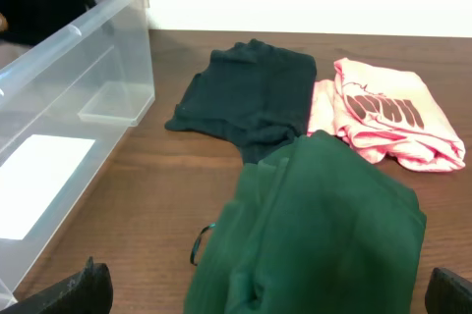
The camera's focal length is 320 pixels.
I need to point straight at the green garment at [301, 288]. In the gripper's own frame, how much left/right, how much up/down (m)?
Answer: Right by 0.017 m, down by 0.054 m.
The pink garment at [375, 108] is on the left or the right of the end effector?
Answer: Right.
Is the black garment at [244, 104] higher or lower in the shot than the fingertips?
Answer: Higher.
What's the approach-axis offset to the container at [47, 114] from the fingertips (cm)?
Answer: 14.9 cm.
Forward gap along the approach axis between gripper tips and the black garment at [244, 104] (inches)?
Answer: 11.5 in.
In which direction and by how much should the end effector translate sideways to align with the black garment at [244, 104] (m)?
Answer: Left by 0.030 m.
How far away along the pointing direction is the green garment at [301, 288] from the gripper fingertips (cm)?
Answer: 5.7 cm.
